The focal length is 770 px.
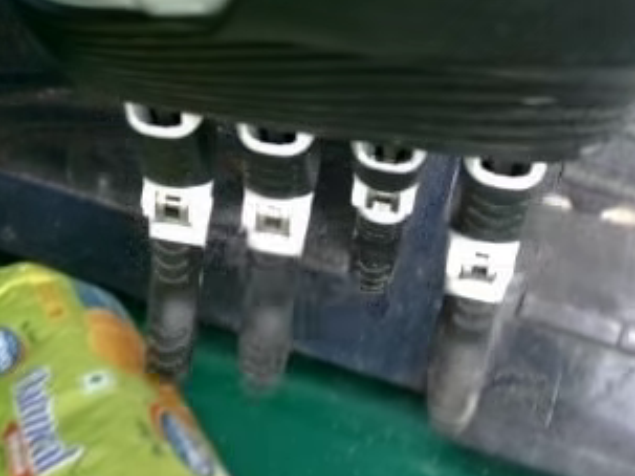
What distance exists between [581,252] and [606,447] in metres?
0.065

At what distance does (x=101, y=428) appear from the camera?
0.135 metres

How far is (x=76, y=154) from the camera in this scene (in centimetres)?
30.8

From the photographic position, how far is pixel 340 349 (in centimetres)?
29.3

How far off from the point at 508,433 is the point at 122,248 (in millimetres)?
167

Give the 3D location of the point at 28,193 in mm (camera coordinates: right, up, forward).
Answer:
(-123, 20, 313)

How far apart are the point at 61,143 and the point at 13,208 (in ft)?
0.119

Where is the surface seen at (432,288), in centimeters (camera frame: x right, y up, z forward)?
(4.2, -1.8, 27.7)

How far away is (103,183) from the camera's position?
307 millimetres

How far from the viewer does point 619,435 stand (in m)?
0.231

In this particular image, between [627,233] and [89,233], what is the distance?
20.8cm

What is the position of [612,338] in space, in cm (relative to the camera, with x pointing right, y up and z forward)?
(9.2, -3.1, 22.7)

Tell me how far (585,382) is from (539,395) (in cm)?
1.5

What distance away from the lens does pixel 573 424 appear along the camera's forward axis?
235 millimetres

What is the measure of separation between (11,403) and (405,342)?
0.166 m

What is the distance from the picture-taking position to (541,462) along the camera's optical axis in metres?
0.240

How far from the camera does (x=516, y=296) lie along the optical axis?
0.235 m

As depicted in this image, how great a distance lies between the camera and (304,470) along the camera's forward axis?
231mm
